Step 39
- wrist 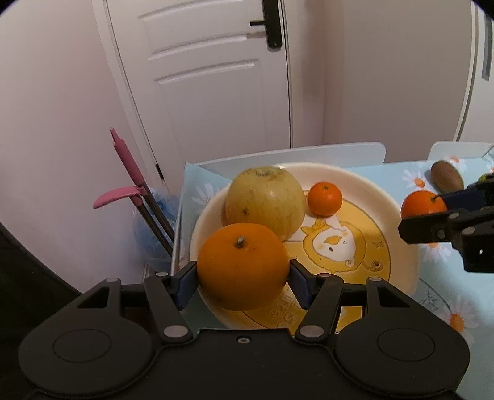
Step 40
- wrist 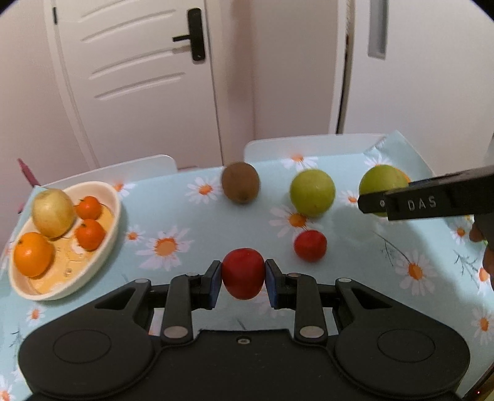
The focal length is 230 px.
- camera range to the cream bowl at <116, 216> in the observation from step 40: 236 millimetres
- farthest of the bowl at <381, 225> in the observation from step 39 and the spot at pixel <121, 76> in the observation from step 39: the spot at pixel <121, 76> in the observation from step 39
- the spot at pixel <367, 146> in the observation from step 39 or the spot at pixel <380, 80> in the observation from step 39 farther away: the spot at pixel <380, 80> in the observation from step 39
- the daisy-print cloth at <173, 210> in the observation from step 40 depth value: 291 millimetres
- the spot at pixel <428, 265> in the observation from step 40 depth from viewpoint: 206 millimetres
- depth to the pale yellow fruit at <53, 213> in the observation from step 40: 228 millimetres
